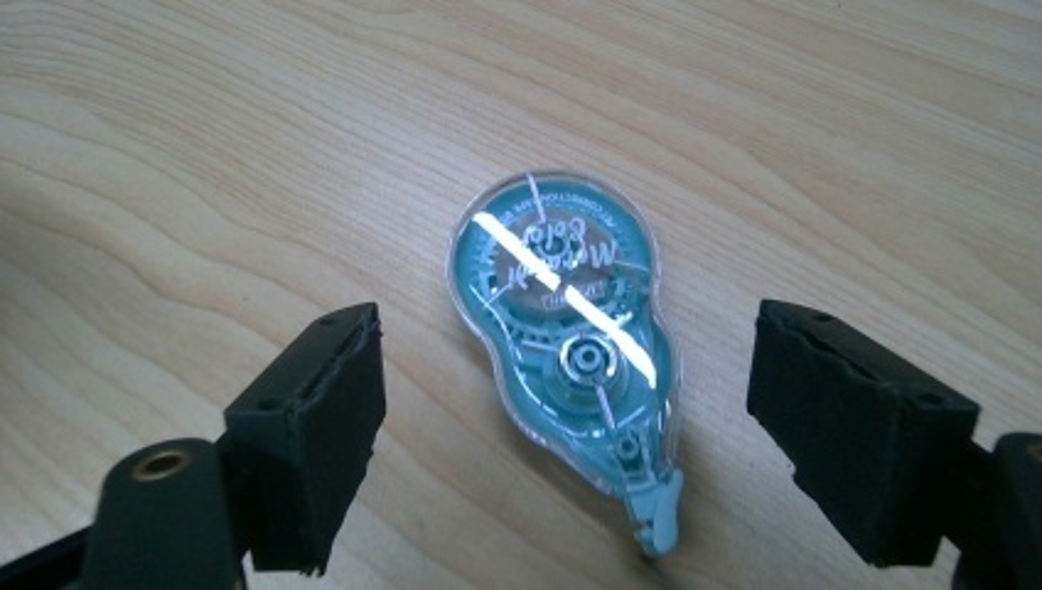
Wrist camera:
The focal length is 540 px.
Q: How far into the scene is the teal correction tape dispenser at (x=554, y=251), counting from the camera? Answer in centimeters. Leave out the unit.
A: 12.6
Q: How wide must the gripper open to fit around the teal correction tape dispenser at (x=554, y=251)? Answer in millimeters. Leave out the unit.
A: 40
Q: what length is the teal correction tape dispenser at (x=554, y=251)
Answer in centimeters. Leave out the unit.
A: 8.9
